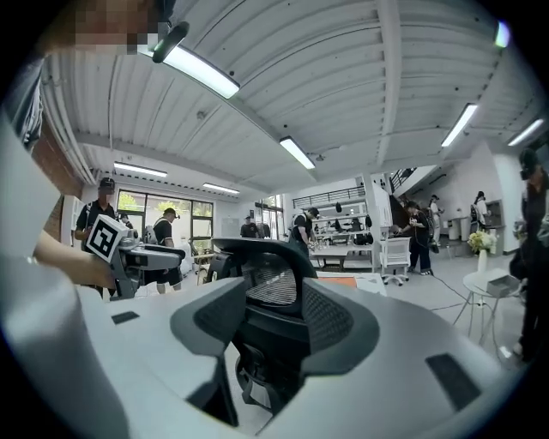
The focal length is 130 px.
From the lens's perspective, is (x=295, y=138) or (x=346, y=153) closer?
(x=295, y=138)

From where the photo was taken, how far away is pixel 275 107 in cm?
153.8

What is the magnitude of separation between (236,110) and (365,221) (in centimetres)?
333.9

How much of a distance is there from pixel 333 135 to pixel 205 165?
9.949 ft

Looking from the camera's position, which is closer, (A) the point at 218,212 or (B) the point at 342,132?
(B) the point at 342,132

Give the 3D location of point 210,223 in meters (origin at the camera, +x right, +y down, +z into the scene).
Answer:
(-2.737, 0.266, 5.151)

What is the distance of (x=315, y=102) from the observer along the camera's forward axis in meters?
1.432

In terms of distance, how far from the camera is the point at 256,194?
517.9cm

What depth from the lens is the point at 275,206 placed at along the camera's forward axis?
6.172m

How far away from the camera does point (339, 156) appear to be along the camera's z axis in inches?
112.87

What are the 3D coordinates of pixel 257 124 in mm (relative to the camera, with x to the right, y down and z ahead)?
(-252, -1334, 1631)

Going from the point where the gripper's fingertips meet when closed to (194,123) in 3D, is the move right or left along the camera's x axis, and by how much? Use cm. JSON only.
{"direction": "left", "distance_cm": 128.8}

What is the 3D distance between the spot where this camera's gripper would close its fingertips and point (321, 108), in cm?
229.8

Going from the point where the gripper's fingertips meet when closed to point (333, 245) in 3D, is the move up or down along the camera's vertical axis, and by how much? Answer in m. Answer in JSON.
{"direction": "down", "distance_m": 0.802}

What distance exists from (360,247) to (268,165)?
3277 mm

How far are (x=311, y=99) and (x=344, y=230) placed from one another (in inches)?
114.06

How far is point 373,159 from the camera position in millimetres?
2827

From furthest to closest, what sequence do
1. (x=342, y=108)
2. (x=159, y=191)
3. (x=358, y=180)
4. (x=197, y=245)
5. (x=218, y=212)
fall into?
(x=358, y=180) > (x=218, y=212) > (x=197, y=245) > (x=159, y=191) > (x=342, y=108)

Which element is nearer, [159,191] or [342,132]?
[342,132]

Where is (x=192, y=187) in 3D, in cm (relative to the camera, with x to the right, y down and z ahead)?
(-306.5, -110.5, 427.3)

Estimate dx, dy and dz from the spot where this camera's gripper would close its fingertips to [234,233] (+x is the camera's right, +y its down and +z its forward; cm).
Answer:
(-172.7, 65.5, 525.7)

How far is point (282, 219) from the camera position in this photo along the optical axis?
20.806 ft

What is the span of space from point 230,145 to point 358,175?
3529 mm

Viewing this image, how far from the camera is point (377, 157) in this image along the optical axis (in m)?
2.728

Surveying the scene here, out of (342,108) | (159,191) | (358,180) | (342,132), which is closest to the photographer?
(342,108)

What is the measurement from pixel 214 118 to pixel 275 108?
0.949m

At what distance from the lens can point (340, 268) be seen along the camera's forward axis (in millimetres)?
2341
